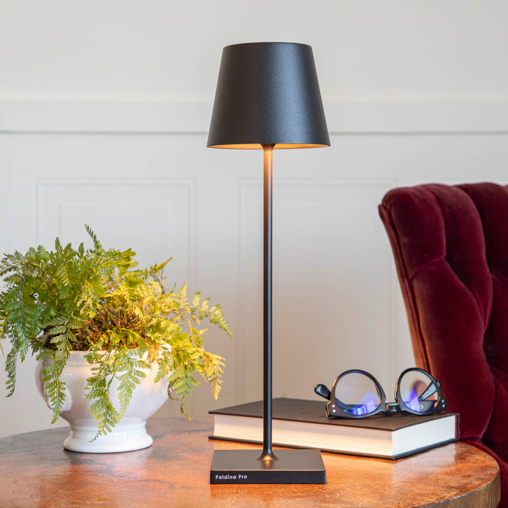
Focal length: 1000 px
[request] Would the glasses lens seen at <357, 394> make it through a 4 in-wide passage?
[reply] yes
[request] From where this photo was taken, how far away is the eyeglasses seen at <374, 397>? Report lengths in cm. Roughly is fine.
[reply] 97 cm
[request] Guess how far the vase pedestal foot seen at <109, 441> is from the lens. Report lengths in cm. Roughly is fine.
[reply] 94 cm
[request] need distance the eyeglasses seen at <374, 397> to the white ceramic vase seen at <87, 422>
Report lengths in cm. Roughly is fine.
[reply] 28 cm
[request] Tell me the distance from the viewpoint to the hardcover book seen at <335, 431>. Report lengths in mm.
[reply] 940 mm
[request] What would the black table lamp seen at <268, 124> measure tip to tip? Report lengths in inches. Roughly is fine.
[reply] 15 in
